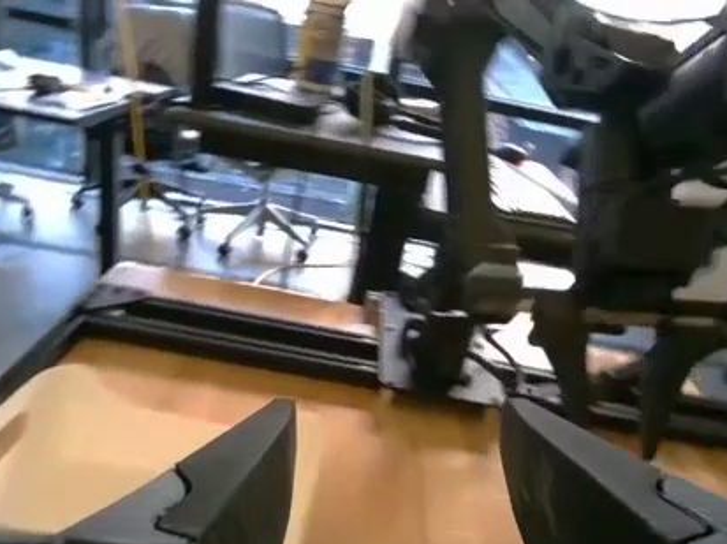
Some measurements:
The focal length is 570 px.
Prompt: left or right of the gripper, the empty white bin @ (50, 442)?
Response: left

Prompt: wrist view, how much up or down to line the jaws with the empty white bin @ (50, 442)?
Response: down: 15.2 cm

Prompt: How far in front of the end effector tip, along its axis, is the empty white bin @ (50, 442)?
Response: 23.7 cm

